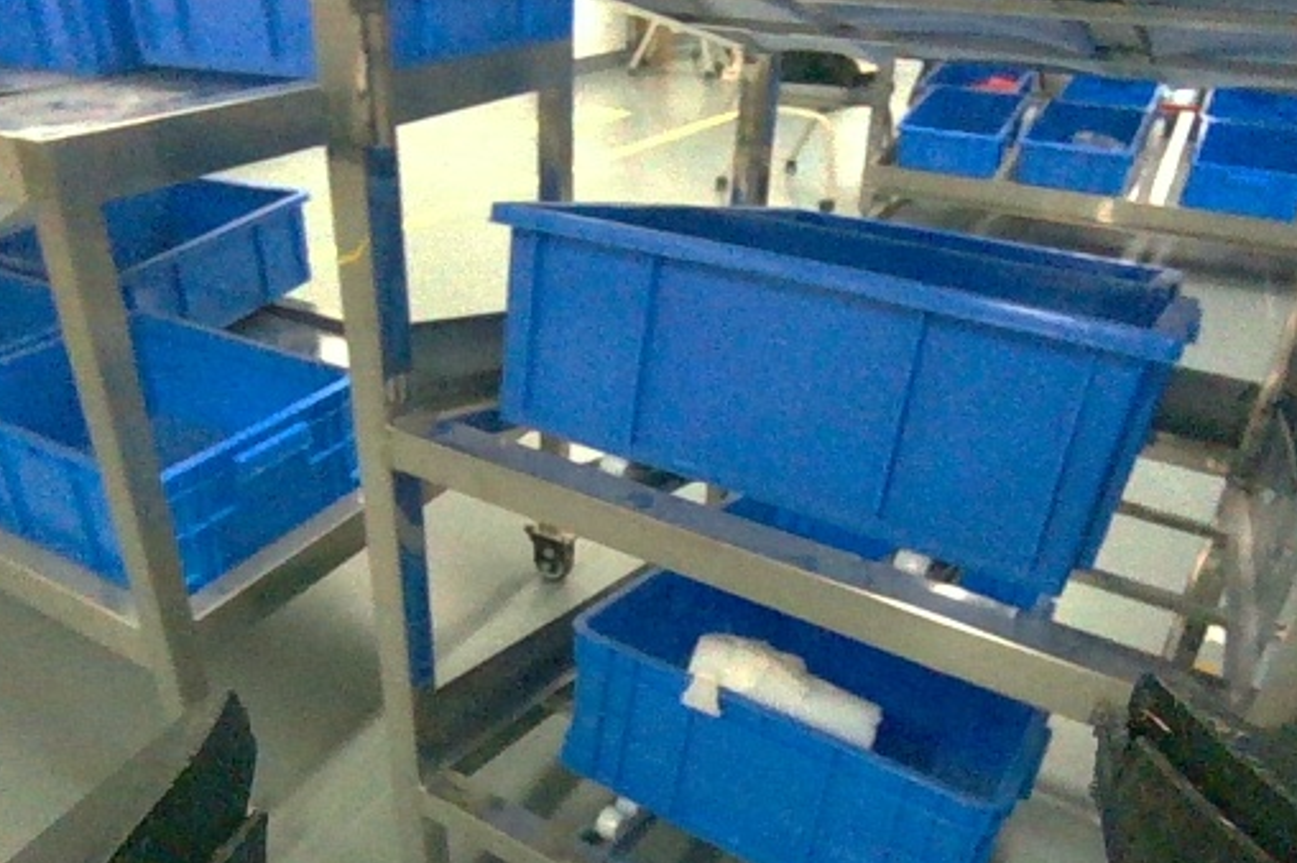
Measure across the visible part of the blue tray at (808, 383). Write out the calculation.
Actual span ≈ 45.3 cm
Endpoints: (509, 334), (1144, 439)
Span in pixels = sqrt((1144 - 509)^2 + (439 - 334)^2) = 644 px
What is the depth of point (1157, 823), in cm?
9.2
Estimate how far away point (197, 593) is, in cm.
112.3
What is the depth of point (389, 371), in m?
0.827
